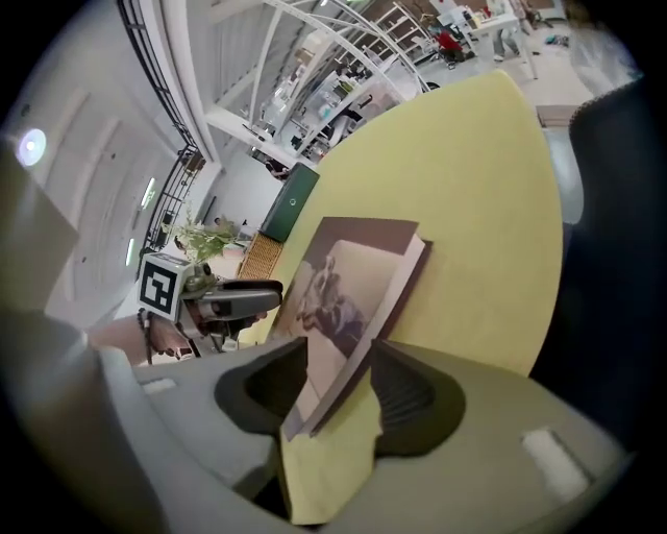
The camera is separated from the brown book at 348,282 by 150 mm.
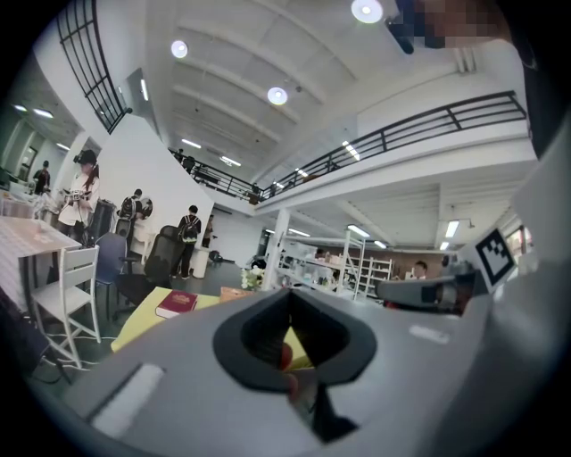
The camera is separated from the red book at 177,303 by 569 mm.
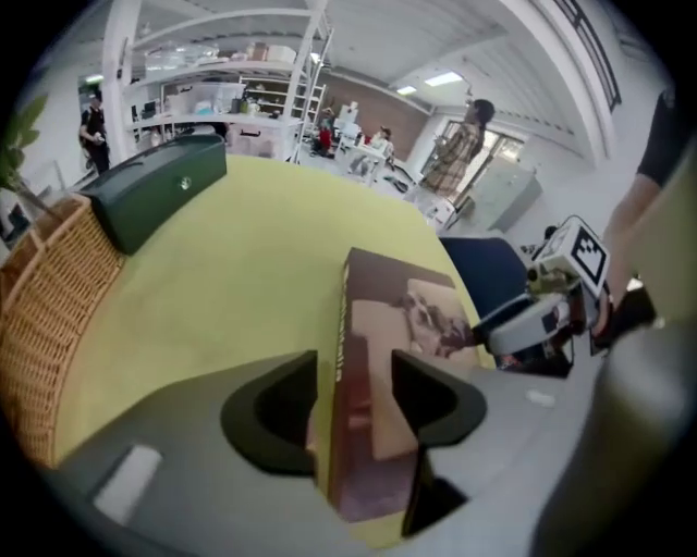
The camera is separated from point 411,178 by 5148 mm.
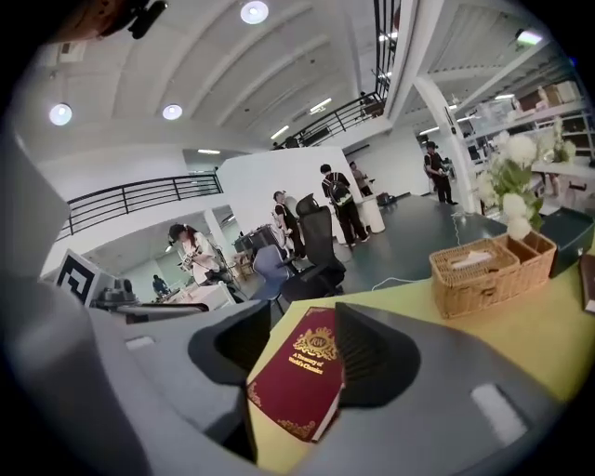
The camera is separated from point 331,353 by 215 mm.
